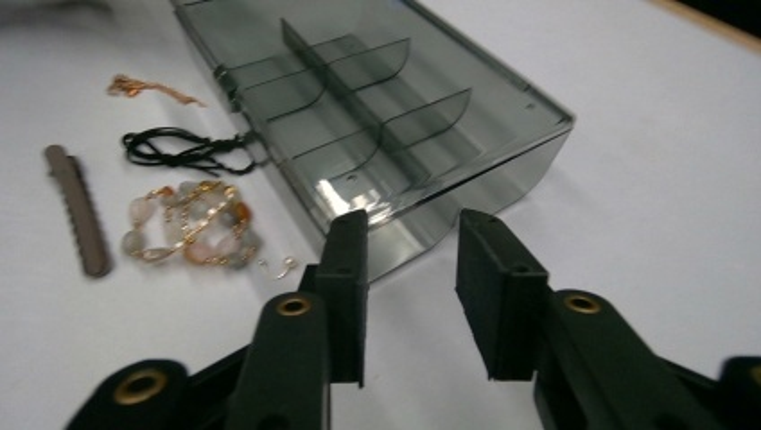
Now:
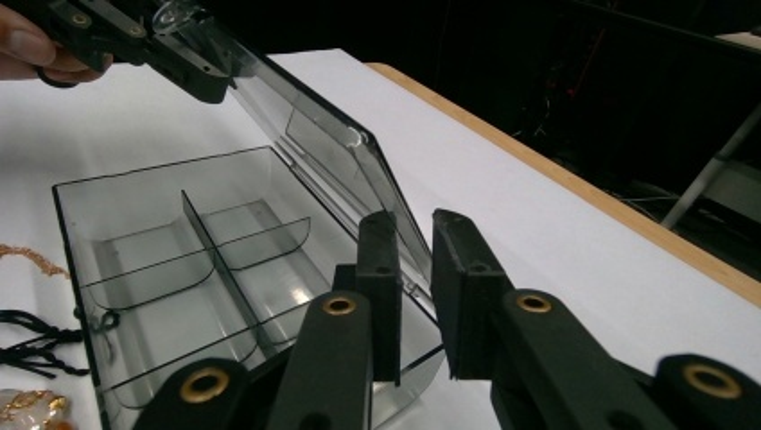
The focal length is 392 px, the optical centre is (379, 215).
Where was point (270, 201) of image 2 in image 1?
[359, 36]
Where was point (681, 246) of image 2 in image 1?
out of view
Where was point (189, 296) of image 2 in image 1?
[308, 116]
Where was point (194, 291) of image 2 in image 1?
[307, 112]
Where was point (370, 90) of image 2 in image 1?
out of view
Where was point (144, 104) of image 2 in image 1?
out of view
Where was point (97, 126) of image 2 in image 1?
out of view
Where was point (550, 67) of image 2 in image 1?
out of view
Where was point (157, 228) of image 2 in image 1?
[261, 63]
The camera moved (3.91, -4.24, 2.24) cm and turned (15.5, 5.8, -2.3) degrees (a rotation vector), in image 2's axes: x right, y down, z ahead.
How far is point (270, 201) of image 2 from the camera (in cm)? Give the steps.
Match in image 1: (359, 36)
Lens distortion: small
Corrected for the turn = (359, 36) rotated by (-15.5, -5.8, 2.3) degrees = (327, 150)
Disparity in x = 327 - 270 = 57 px
Pixels from centre = 327 - 379 = -52 px
Depth = (focal length × move right - pixels from centre × move ahead) / disparity = (392 × 3.91 - (-52) × 2.24) / 57 = (1532.72 - (-116.48)) / 57 = 1649.2 / 57 = 28.9 cm
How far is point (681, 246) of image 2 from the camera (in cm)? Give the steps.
Match in image 1: out of view, so can't triangulate
Estimated depth ≈ 36.6 cm
